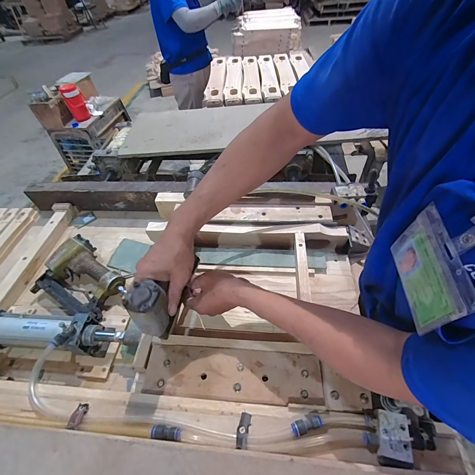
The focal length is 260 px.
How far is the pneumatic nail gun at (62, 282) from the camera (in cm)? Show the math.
Endpoints: (56, 249), (118, 293)
Real size ≈ 18.0 cm
Apparent size = √((118 - 56)² + (293 - 249)²) = 76 px
Distance from the camera = focal length · real size / apparent size = 260 · 18.0 / 76 = 61.6 cm
